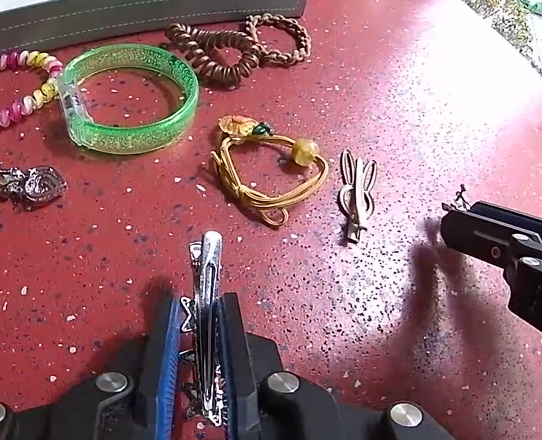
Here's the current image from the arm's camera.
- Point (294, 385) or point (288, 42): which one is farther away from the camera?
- Point (288, 42).
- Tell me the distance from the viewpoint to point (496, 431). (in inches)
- 5.8 inches.
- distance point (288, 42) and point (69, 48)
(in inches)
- 5.8 inches.
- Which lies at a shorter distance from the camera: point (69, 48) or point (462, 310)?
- Point (462, 310).
